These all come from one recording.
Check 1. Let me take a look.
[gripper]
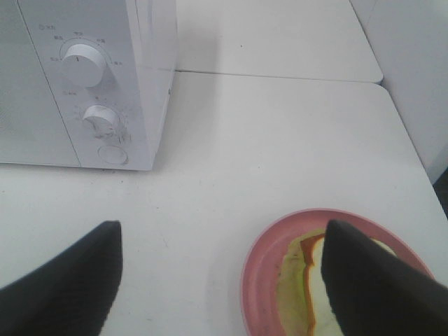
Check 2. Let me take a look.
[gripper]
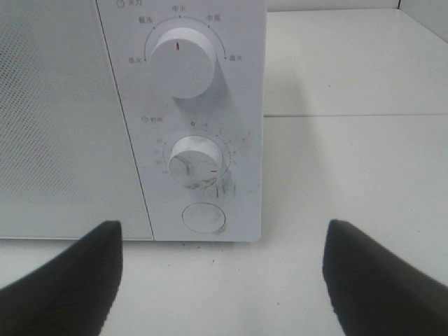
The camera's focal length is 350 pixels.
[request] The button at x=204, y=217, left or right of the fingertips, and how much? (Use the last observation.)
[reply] 1.4 cm to the left
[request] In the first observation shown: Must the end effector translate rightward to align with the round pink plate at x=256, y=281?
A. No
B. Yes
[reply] B
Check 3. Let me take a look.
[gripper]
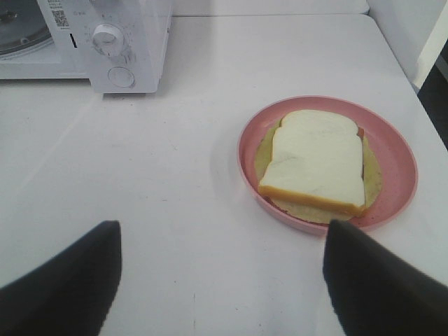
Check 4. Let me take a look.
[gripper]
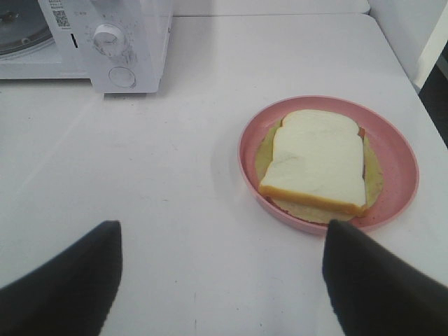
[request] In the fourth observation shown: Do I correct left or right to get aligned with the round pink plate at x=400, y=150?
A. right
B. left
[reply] A
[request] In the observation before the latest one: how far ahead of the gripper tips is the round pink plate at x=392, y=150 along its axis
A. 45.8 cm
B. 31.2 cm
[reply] B
